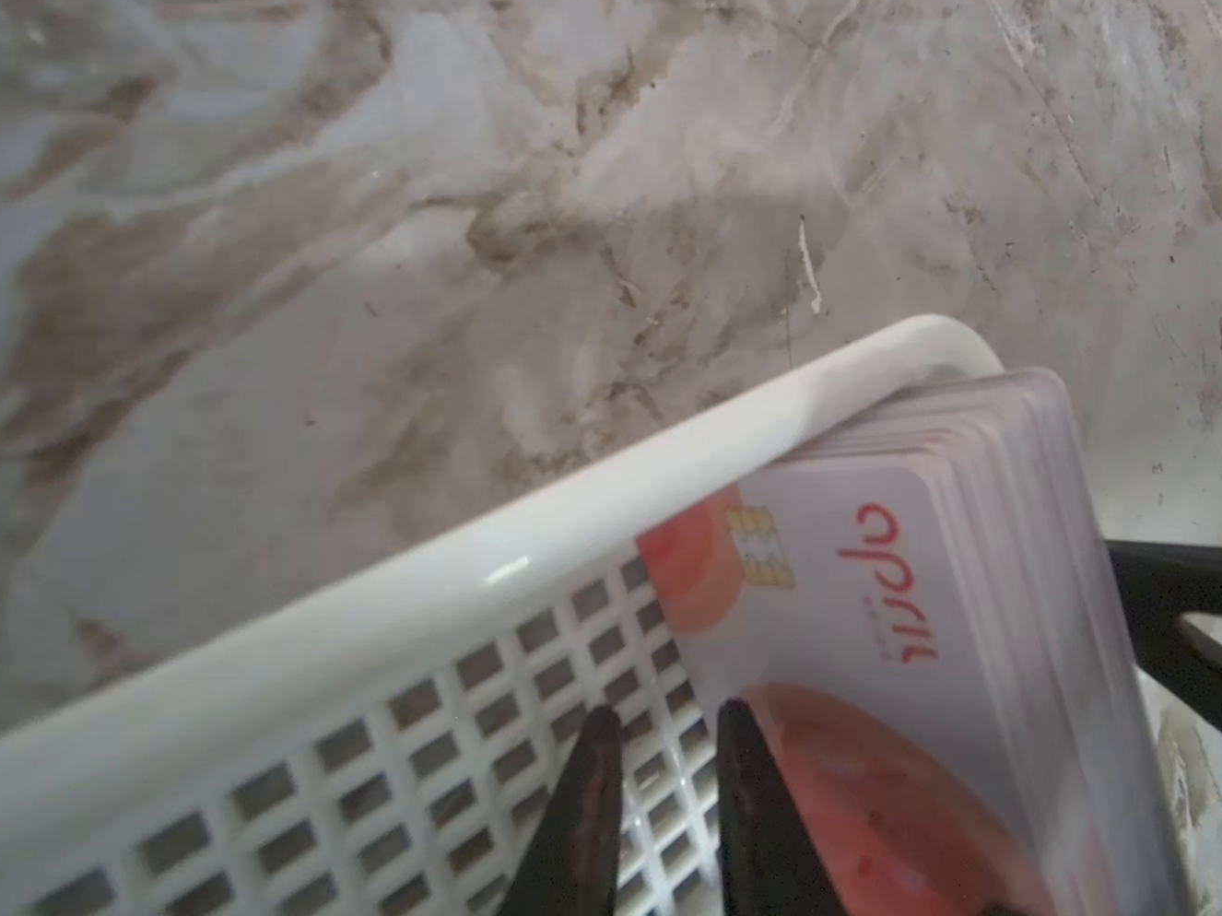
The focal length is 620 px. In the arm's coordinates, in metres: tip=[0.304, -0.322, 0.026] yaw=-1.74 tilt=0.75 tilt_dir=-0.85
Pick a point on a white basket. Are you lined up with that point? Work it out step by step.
White basket: at (326, 764)
Spot straight below the gripper: (625, 720)
Error right in the picture ≈ -0.045 m
Error up in the picture ≈ 0.003 m
Picture right, in the arm's axes = (cos(yaw), sin(yaw)) = (cos(-1.74), sin(-1.74)) = (-0.168, -0.986)
Picture up, in the arm's axes = (-sin(yaw), cos(yaw)) = (0.986, -0.168)
Move = error right × picture right + error up × picture up = -0.045 × (-0.168, -0.986) + 0.003 × (0.986, -0.168) = (0.011, 0.044) m
Goal = tip + move = (0.304, -0.322) + (0.011, 0.044) = (0.315, -0.278) m
Distance to move = √(0.011² + 0.044²) = 0.045 m
Lined up (within 0.02 m)? 0.045 ≥ 0.02, so no
